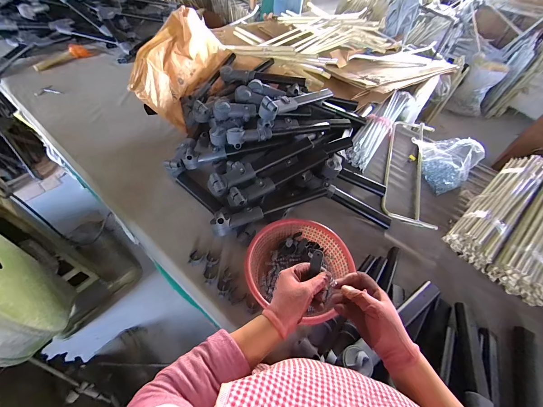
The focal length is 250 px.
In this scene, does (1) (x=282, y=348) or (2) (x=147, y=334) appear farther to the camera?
(2) (x=147, y=334)

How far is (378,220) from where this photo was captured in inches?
36.29

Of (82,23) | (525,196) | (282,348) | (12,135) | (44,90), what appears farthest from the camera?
(12,135)

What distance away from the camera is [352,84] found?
1304mm

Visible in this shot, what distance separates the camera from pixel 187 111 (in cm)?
107.4

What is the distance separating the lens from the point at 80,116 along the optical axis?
1172 mm

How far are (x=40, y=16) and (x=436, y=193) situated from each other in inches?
94.28

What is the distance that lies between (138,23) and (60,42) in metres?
0.482

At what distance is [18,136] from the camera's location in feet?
5.784

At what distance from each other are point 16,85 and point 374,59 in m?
1.996

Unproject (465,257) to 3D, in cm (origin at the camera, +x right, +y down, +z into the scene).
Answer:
(67.6, 18.8, 87.3)

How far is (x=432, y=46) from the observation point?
73.64 inches

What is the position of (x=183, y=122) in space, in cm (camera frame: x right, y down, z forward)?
(-37.9, -35.1, 108.0)

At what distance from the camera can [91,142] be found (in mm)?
1083

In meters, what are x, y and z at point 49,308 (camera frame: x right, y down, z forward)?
(-0.489, 0.231, 0.550)

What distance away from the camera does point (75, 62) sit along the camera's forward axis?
138.7cm

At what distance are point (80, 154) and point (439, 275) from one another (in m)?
1.432

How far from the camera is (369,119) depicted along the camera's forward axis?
120.9 cm

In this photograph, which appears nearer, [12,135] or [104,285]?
[104,285]

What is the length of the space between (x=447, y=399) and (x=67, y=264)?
1332 millimetres

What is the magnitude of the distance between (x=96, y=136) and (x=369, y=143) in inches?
47.45

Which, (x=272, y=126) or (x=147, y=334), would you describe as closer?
(x=272, y=126)

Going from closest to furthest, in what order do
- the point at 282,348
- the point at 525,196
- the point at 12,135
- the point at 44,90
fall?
the point at 282,348, the point at 525,196, the point at 44,90, the point at 12,135
